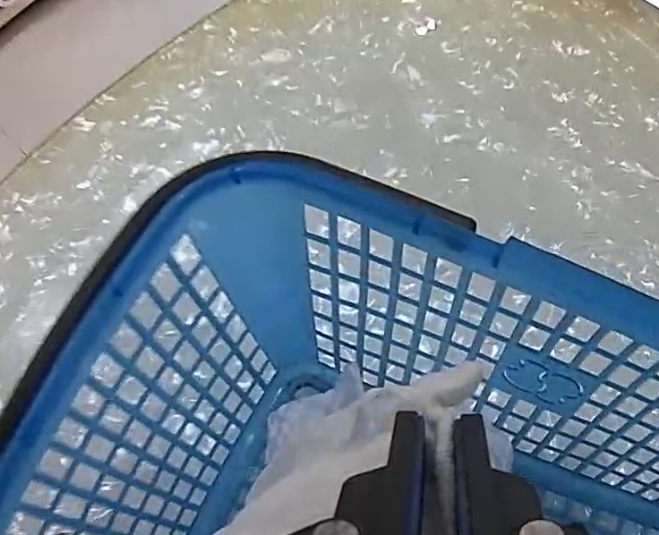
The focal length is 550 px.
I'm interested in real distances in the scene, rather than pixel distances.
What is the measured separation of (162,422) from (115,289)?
0.06m

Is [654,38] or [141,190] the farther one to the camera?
[654,38]

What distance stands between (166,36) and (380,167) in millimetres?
982

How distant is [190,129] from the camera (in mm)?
350

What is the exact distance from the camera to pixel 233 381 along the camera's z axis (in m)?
0.22

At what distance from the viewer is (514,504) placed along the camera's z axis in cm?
8.1

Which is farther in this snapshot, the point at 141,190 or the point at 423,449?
the point at 141,190

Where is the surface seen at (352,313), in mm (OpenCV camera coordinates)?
(8, 17, 204)

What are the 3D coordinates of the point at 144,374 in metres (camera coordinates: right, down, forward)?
(-0.061, 0.034, 0.169)

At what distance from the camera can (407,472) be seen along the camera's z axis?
91 mm

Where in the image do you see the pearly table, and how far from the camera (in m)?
[428,85], 0.355 m

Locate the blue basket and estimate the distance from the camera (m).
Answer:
[88, 309], 0.142 m

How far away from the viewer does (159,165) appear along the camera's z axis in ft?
1.11

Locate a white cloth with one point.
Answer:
(338, 444)

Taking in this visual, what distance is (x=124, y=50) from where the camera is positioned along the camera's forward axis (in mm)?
1084

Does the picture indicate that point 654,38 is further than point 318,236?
Yes

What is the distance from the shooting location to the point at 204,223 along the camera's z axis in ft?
0.55

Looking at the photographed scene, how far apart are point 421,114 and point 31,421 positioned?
0.951 feet

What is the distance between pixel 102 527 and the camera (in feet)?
0.53

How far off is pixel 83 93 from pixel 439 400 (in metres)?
1.13
